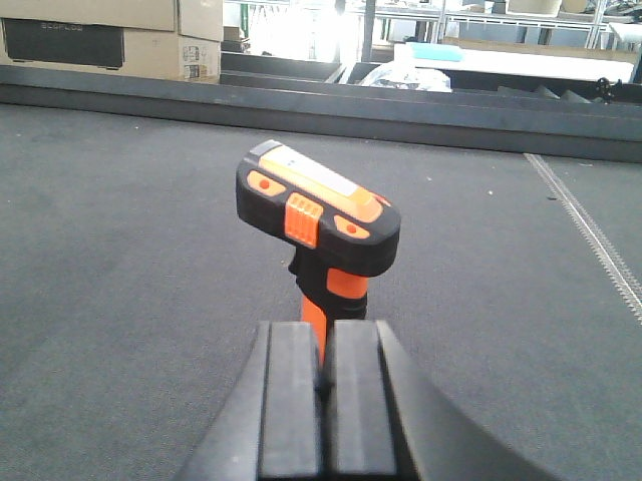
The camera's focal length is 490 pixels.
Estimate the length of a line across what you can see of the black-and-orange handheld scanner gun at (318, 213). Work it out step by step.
Physical size ~ 11.9 cm
Endpoints: (277, 142), (366, 298)
Apparent size = sqrt((366 - 277)**2 + (298 - 142)**2) = 180 px
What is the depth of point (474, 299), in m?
0.505
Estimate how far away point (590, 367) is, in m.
0.424
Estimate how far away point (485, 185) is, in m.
0.774
